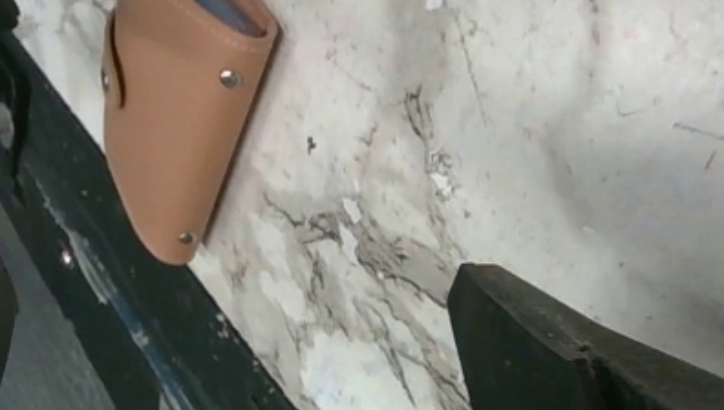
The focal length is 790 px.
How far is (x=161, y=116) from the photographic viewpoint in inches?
10.77

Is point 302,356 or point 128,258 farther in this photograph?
point 128,258

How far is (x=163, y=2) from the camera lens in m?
0.26

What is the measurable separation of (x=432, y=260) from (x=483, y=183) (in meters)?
0.03

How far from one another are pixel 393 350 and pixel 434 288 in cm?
2.8

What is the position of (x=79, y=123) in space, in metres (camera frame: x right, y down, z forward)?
(-0.144, -0.041, 0.388)

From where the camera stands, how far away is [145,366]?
1.197 ft

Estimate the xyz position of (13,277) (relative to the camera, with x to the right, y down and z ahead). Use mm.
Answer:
(-241, 50, 524)

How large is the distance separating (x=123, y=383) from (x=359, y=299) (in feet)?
0.68

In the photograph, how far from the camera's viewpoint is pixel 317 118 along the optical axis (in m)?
0.24

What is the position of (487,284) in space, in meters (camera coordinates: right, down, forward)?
(0.020, 0.013, 0.135)

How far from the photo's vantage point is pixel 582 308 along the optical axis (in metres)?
0.18

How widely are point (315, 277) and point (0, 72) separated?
29.9 cm

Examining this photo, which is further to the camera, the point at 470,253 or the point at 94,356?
the point at 94,356

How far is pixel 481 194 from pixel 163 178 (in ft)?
0.44

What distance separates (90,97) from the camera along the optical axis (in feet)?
1.22

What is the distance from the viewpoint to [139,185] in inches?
11.71

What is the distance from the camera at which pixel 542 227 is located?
0.602 ft

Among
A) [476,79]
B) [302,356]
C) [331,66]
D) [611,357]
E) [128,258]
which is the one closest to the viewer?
[611,357]

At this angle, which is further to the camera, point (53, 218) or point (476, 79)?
point (53, 218)

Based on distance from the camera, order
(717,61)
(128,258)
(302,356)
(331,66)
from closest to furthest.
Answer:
(717,61), (331,66), (302,356), (128,258)

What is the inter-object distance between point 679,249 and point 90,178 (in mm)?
306

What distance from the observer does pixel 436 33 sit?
0.20 metres
